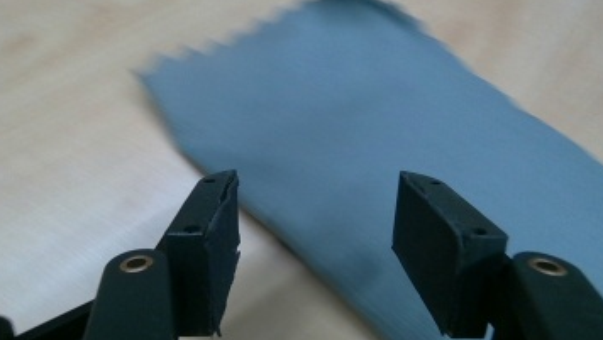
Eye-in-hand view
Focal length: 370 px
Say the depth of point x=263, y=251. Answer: Estimated at 133 mm.
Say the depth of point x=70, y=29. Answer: Estimated at 159 mm.
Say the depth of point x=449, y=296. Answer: Estimated at 75 mm.
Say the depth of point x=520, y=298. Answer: Estimated at 63 mm.
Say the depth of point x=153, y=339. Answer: Estimated at 49 mm.
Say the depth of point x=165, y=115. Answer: Estimated at 150 mm.
